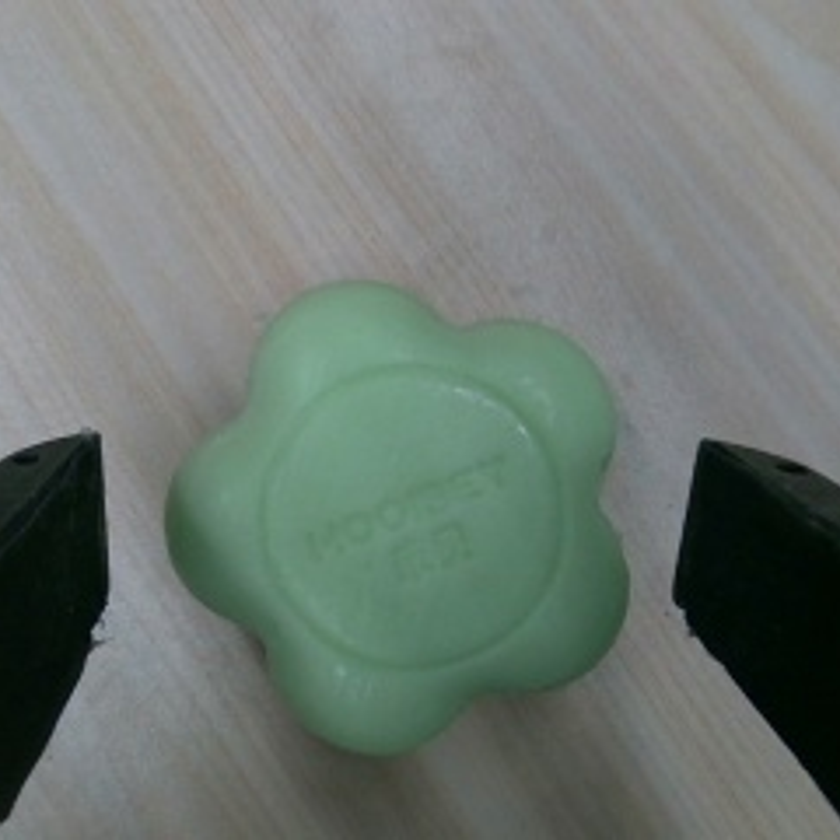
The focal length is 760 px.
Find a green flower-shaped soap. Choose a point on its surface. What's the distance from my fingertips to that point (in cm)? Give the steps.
Where the fingertips would meet: at (377, 463), depth ≈ 11.2 cm
Green flower-shaped soap: at (393, 533), depth ≈ 9.8 cm
Ahead = object depth − fingertip depth = 9.8 − 11.2 = -1.4 cm
Right of the fingertips ≈ 0.1 cm
Down from the fingertips ≈ 0.8 cm
Straight-line distance = √(ahead² + right² + down²) = √((-1.4)² + 0.1² + 0.8²) = 1.6 cm
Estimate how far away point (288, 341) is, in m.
0.10
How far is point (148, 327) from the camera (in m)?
0.13
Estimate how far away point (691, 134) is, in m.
0.13
